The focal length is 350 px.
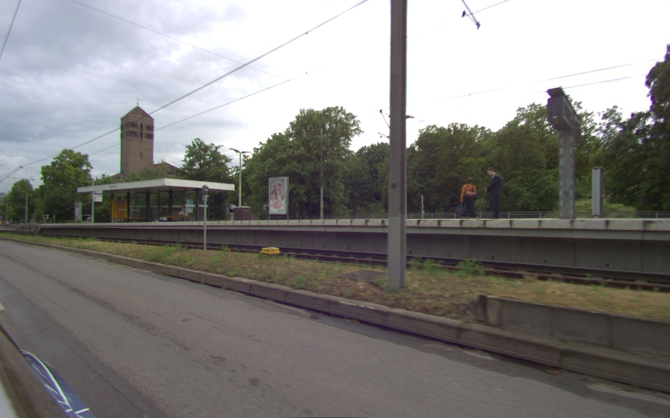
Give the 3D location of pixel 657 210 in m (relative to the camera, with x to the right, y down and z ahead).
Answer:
(21.45, 0.20, 22.79)

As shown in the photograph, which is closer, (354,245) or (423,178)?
(354,245)

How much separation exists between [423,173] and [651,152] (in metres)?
31.8

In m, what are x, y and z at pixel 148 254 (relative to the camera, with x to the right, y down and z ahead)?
(-5.62, 1.42, 10.77)

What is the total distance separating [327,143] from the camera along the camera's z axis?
126 feet

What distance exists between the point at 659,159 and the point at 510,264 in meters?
24.8

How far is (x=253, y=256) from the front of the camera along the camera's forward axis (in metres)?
9.10

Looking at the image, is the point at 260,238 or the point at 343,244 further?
the point at 260,238

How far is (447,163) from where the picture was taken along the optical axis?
51.5 m

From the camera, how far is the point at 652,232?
676 centimetres

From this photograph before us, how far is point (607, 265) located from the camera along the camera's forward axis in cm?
766

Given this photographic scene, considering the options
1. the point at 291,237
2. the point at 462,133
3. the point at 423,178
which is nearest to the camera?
the point at 291,237

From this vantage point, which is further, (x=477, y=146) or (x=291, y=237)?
(x=477, y=146)

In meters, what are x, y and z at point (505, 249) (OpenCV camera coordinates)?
(4.56, 1.05, 9.02)

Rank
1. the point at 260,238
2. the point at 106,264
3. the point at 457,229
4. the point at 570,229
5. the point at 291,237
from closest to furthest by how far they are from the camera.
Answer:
the point at 570,229 < the point at 457,229 < the point at 106,264 < the point at 291,237 < the point at 260,238

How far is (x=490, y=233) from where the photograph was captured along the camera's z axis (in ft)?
28.3

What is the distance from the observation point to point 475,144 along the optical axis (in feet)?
171

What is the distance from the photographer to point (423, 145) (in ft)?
194

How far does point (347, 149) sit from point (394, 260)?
39.8 m

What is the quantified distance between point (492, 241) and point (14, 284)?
1143cm

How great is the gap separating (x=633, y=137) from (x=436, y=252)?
26.2 m

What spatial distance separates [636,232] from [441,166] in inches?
1951

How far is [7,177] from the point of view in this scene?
1455 inches
